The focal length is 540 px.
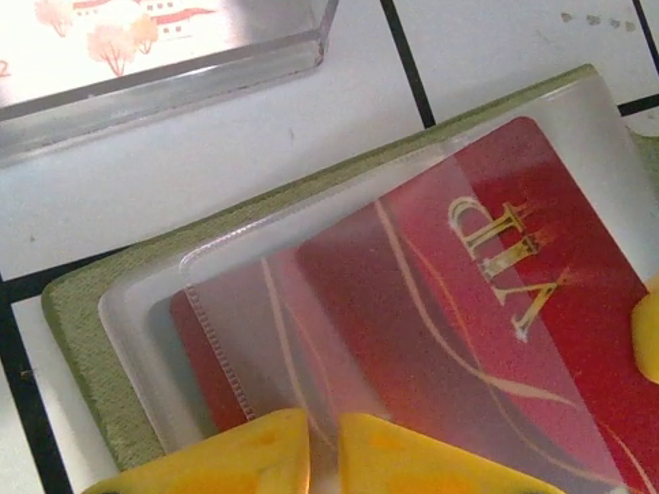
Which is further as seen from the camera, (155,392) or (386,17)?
(386,17)

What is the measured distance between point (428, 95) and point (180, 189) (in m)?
0.067

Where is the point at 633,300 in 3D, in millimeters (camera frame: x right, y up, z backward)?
(63, -11, -112)

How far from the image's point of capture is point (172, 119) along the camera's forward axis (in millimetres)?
105

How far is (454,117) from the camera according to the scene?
5.37 inches

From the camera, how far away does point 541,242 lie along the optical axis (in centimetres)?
11.2

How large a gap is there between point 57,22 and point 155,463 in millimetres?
67

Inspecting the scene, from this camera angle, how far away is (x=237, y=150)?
11.0 cm

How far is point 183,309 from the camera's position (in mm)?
95

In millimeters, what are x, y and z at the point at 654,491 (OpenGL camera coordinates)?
(61, -46, -103)

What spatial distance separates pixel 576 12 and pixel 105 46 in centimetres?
14.1

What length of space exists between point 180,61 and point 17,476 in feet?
0.250

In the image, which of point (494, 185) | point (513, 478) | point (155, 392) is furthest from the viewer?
point (494, 185)

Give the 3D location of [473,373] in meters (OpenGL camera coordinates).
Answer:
(0.027, -0.024, -0.103)

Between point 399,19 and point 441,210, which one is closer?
point 441,210

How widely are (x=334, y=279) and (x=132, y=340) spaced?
3.8cm

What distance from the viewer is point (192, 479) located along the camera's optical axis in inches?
2.77

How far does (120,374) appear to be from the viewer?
92mm

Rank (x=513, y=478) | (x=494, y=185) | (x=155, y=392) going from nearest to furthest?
(x=513, y=478) < (x=155, y=392) < (x=494, y=185)

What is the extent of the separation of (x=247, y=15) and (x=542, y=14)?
0.327 feet

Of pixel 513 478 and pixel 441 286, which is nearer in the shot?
pixel 513 478

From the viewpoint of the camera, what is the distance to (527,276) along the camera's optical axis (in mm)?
109

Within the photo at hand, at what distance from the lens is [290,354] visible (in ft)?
0.322
